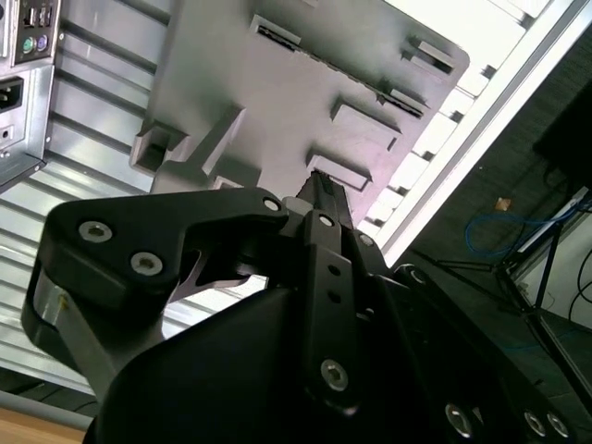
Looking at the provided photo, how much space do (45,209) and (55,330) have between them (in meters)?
0.358

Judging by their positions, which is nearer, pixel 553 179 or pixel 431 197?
pixel 431 197

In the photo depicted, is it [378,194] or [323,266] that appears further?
[378,194]

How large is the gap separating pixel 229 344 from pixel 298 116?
0.258 m

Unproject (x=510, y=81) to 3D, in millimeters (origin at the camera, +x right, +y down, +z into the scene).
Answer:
(171, -109, 288)

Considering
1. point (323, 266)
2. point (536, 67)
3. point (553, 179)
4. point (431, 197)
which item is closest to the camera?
point (323, 266)

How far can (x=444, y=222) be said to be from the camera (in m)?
1.303

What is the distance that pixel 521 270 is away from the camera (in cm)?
123.5

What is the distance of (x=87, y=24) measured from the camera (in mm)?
281

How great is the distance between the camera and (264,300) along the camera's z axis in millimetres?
85

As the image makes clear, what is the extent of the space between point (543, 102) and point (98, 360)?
131.3 cm

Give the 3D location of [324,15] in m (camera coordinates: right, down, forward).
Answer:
(0.021, -0.148, 0.264)

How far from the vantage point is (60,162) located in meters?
0.344

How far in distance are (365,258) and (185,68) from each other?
24.2 centimetres

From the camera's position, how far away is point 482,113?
0.302 metres

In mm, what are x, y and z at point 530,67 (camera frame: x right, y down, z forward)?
(183, -117, 282)

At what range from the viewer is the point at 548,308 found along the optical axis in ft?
4.339

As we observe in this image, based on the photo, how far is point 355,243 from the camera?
126 millimetres

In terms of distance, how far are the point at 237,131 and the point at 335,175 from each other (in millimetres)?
92

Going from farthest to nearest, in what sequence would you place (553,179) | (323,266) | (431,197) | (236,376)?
(553,179)
(431,197)
(323,266)
(236,376)

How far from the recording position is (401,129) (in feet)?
0.999

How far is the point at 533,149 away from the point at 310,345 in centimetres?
133.2

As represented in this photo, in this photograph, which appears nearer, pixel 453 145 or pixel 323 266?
pixel 323 266
